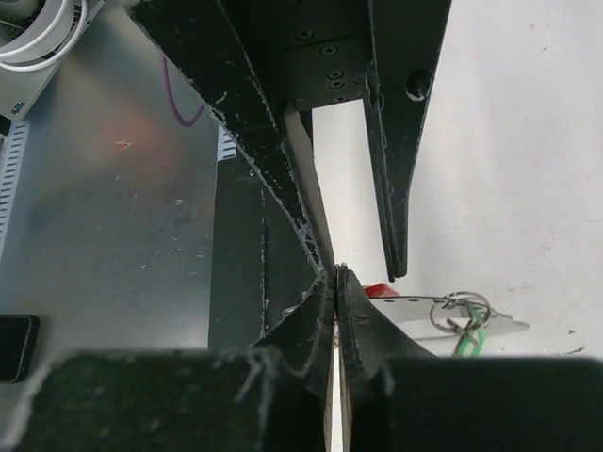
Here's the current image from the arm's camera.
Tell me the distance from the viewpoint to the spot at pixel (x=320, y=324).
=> Depth: 9.2 cm.
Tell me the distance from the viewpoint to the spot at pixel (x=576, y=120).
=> Depth: 38.8 cm.
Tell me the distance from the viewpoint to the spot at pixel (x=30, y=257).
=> Depth: 58.3 cm.
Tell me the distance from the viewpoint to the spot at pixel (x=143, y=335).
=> Depth: 48.3 cm.
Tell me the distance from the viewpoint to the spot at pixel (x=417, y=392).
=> Depth: 3.0 cm.
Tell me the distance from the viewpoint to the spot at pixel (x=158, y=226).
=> Depth: 52.6 cm.
